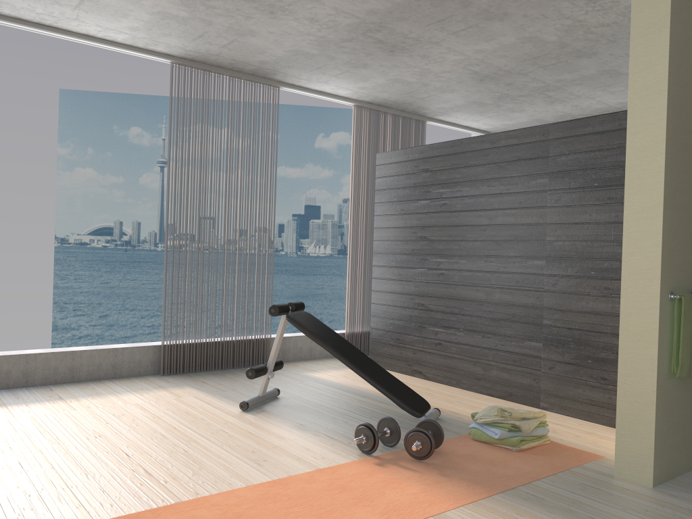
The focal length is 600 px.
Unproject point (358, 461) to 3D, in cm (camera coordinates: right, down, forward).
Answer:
(7, 108, 322)

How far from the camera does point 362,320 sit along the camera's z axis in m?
6.58

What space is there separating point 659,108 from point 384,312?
11.1 ft

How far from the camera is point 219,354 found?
562 cm

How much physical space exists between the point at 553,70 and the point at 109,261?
1269 inches

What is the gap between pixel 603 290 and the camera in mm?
4127

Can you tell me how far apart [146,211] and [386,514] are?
33565 millimetres

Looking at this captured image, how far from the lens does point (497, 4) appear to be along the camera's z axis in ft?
12.8

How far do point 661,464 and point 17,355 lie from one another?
4.40m

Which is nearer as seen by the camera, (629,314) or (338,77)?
(629,314)

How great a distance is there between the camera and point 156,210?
34.0 m

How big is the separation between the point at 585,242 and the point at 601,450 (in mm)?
1434

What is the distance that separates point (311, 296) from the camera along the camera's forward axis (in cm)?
3525

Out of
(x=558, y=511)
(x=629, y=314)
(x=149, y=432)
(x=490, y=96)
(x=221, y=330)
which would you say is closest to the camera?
(x=558, y=511)

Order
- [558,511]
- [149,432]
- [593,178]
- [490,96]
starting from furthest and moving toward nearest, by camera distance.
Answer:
[490,96] → [593,178] → [149,432] → [558,511]

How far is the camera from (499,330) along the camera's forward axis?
480 cm

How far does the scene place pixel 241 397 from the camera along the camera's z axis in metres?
4.54

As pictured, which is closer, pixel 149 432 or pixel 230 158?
pixel 149 432

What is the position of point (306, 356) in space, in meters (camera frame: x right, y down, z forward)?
(-0.41, 1.01, 6.23)

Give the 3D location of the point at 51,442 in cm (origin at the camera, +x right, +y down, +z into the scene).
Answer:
(-165, 102, 336)

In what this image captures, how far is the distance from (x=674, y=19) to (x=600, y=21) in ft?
3.96

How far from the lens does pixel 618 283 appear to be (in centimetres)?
404
